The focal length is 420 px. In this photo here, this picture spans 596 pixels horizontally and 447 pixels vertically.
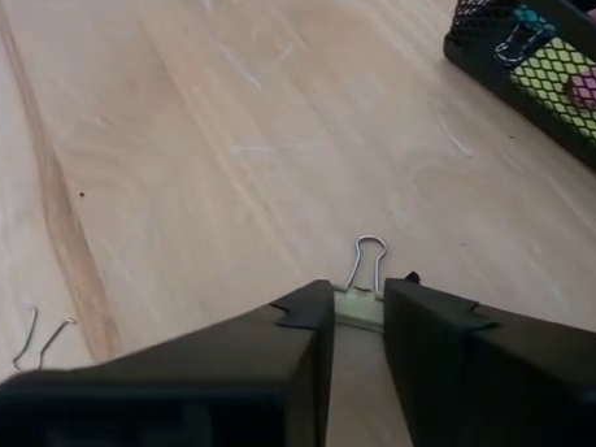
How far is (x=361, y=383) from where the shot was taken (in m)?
0.097

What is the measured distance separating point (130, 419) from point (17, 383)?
0.012 metres

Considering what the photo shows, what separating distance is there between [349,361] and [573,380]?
0.061m

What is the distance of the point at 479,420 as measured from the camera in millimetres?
59

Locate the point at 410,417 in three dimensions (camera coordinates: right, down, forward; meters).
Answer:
(0.023, 0.039, 0.083)

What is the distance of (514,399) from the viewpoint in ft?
0.168

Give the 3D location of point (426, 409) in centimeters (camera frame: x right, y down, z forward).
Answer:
(2.4, 3.5, 7.7)

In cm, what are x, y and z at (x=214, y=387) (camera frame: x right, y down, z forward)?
(-0.8, 1.5, 3.9)

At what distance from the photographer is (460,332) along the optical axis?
63mm

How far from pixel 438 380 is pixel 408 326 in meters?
0.013

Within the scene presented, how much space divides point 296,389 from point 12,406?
2.7 centimetres

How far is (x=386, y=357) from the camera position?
9.8 cm

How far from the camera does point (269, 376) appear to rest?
0.042 metres

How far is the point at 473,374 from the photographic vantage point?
0.060 metres

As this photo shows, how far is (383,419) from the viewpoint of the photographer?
0.310ft

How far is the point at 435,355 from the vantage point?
0.071 meters

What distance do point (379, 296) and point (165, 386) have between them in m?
0.072

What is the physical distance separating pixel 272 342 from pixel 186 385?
19 mm
